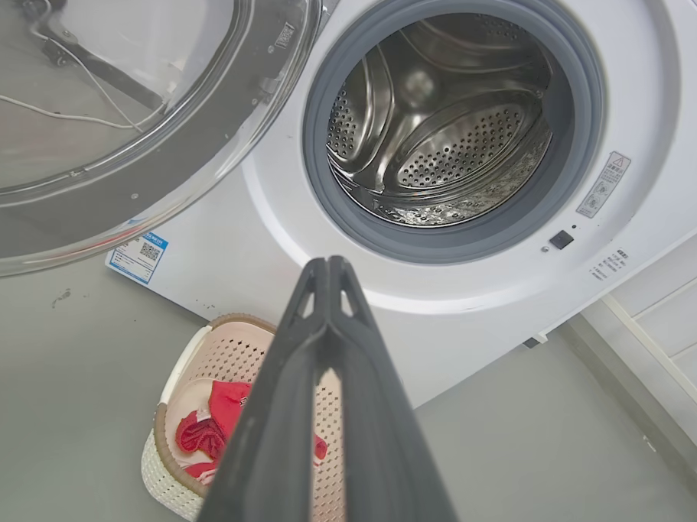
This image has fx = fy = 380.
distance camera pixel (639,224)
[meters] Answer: The range from the camera to pixel (639,224) is 0.462 meters.
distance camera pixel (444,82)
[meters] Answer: The range from the camera to pixel (444,82) is 0.754 meters.
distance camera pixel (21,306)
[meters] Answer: The range from the camera to pixel (21,306) is 0.509 meters.
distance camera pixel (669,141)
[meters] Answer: The range from the camera to pixel (669,141) is 0.406 meters.
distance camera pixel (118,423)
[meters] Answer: The range from the camera to pixel (118,423) is 0.492 meters.
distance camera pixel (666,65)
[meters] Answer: The range from the camera to pixel (666,65) is 0.368 meters.
